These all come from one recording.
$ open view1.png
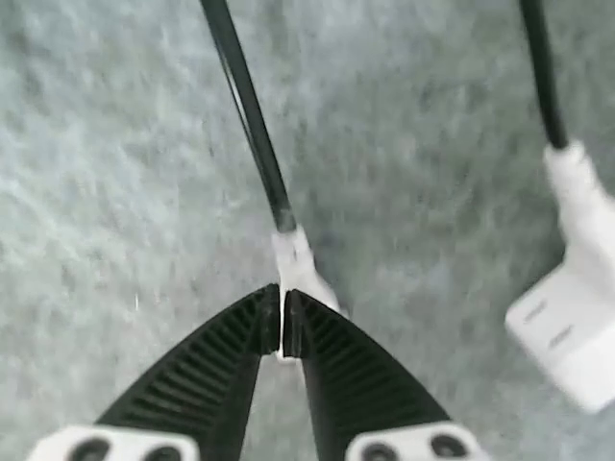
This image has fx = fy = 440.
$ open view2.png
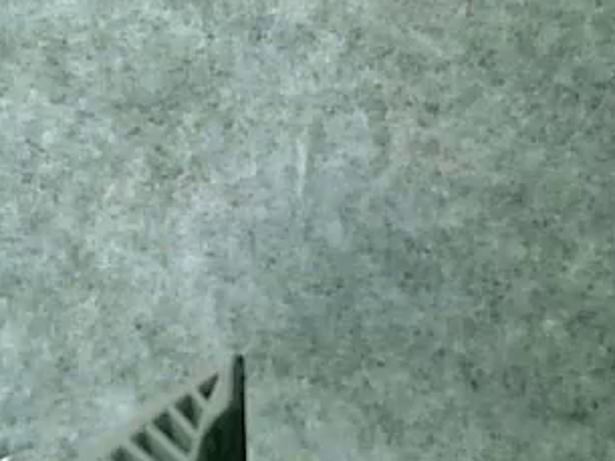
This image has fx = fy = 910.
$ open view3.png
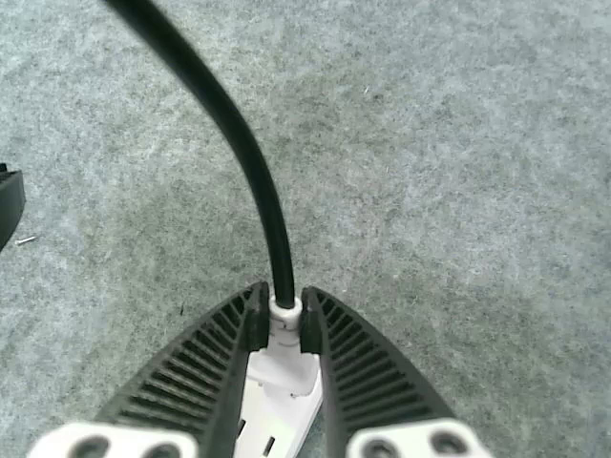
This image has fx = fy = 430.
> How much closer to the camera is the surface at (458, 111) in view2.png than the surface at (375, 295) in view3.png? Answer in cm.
4.2cm
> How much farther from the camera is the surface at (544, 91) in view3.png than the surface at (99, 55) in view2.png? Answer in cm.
4.7cm
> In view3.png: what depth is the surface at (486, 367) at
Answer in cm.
16.8cm
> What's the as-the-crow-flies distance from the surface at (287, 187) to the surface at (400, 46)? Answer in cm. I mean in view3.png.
8.2cm
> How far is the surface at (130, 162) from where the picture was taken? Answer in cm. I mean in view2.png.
14.0cm
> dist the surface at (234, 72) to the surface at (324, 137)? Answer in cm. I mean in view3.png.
5.9cm
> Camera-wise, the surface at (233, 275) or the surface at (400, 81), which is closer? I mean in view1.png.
the surface at (400, 81)
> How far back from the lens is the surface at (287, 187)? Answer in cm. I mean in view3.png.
19.7cm
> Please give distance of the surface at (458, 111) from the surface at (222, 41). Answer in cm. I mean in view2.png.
3.7cm
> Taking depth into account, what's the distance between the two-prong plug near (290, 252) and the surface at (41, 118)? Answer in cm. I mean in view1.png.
7.9cm
